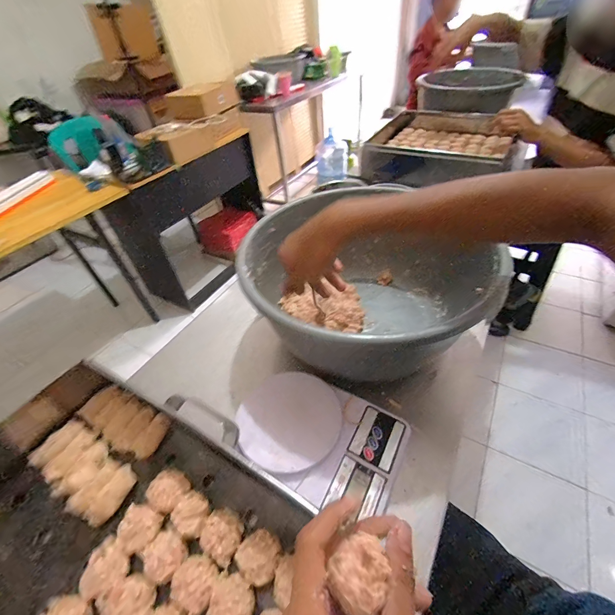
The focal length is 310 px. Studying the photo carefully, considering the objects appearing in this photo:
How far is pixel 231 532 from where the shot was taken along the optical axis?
32.6 cm

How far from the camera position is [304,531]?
20.3 cm

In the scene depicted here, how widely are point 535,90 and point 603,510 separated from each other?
166.9 centimetres

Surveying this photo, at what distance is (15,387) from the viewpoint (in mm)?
1629

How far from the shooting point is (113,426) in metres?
0.428

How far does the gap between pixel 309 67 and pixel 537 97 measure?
4.902 ft

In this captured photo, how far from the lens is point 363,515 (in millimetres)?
339

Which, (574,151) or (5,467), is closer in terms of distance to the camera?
(5,467)

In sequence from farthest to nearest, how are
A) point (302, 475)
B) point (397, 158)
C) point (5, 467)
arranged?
point (397, 158), point (5, 467), point (302, 475)

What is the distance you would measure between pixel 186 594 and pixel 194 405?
6.92 inches

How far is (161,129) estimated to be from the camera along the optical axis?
4.833 feet

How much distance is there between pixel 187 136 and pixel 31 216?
0.705 metres

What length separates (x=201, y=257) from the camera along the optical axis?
2226 millimetres

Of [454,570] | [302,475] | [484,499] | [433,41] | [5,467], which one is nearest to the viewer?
[302,475]

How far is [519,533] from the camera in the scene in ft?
3.382

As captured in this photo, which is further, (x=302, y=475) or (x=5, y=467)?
(x=5, y=467)

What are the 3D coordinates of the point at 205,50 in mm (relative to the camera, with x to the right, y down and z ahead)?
(-634, -1607, 1926)

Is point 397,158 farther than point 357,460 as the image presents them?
Yes

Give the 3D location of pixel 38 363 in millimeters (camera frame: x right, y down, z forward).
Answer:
(-1487, 308, 1706)

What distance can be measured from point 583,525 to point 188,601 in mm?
1316

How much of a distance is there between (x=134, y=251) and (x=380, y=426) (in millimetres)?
1785

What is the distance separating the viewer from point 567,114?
1193mm

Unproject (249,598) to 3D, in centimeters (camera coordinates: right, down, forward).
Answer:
(-5.4, 27.4, 29.0)
